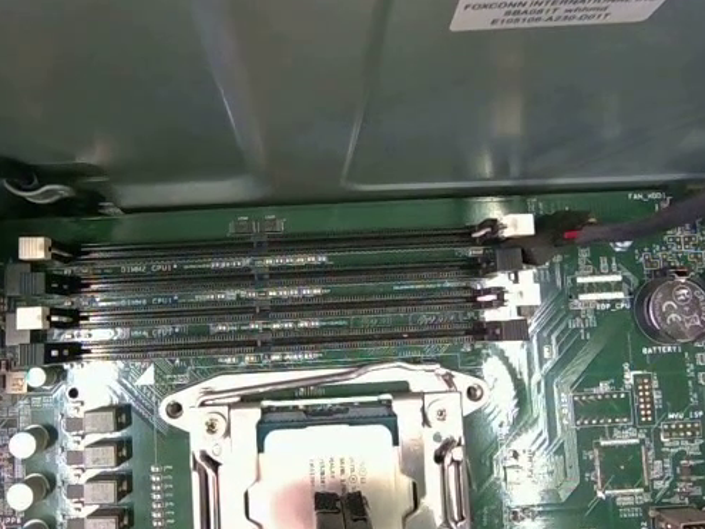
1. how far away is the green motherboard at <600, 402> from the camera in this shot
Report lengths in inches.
7.1 inches.
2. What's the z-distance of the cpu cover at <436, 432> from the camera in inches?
6.7 inches.
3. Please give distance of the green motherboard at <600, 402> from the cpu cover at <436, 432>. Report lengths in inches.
2.2 inches.
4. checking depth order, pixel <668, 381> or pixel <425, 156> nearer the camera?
Pixel <425, 156>.
